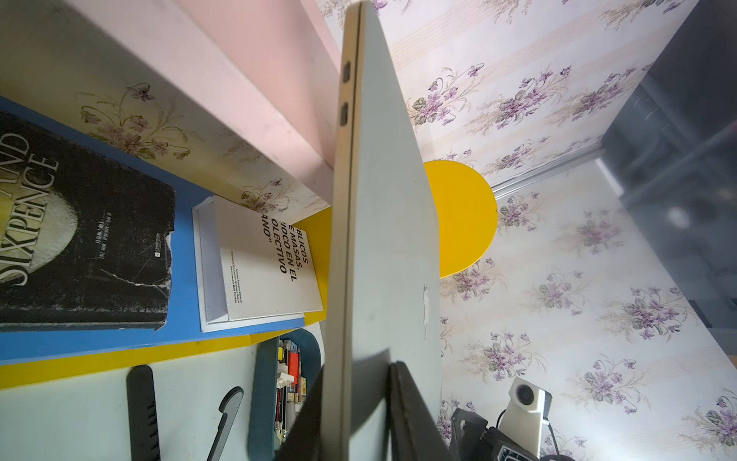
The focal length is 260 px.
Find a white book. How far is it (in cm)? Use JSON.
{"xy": [266, 271], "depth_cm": 38.2}
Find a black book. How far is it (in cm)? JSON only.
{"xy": [80, 240], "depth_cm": 21.6}
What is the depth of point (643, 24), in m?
0.430
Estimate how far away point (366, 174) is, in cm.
7.6
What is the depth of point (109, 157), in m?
0.267
